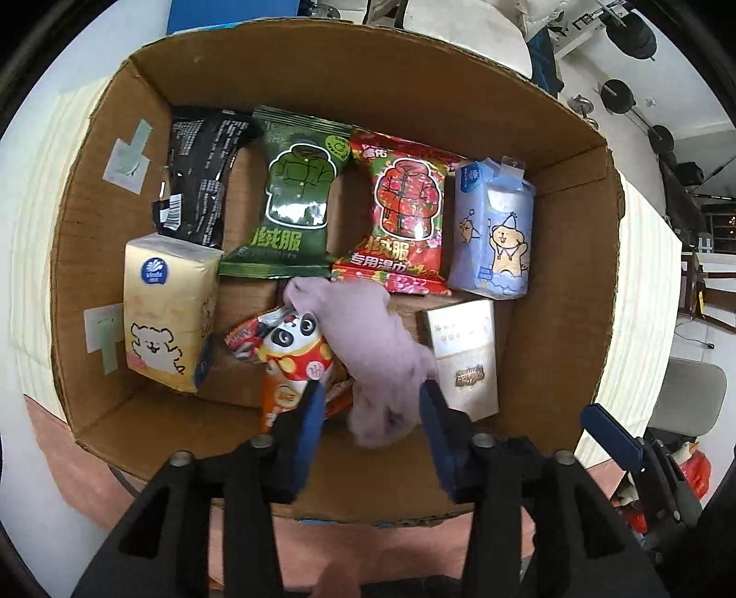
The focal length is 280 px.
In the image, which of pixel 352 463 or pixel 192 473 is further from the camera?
pixel 352 463

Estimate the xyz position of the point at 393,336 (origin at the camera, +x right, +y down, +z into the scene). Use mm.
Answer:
(14, 15, 179)

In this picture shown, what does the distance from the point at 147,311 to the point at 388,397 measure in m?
0.17

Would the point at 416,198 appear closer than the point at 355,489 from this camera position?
No

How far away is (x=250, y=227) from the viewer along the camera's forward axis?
18.7cm

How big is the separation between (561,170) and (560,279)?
0.302 feet

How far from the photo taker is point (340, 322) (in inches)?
6.77

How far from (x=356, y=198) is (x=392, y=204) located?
0.04 meters

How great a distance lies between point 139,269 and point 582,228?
0.30 meters

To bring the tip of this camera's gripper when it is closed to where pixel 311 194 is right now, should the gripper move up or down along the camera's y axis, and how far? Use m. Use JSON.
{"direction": "up", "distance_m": 0.104}

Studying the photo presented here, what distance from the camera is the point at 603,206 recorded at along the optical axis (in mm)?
136

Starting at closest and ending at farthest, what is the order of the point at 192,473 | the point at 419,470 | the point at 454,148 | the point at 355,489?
the point at 192,473 → the point at 355,489 → the point at 419,470 → the point at 454,148

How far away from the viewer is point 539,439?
17.3cm

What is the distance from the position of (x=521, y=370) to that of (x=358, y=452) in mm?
148

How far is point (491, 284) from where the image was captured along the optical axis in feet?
0.63

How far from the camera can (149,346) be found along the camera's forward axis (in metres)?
0.14

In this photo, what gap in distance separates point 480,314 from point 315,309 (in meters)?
0.13

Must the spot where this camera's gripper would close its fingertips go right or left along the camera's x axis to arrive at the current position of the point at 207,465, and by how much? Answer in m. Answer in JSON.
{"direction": "left", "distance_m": 0.050}

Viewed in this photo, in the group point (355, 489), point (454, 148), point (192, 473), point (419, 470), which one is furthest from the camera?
point (454, 148)

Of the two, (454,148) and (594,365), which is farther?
(454,148)

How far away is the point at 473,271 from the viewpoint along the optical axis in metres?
0.18

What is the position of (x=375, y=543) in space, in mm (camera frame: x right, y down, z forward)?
(3, 286, 261)

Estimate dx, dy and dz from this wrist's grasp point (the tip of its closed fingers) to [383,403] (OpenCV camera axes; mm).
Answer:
(8, 25, 47)

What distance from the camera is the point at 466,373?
21.3cm

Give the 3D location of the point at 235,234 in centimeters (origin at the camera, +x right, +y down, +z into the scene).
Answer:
(-10.2, -5.9, 18.6)

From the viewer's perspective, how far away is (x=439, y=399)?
101mm

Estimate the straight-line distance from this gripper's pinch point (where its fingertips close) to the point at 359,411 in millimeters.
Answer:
63
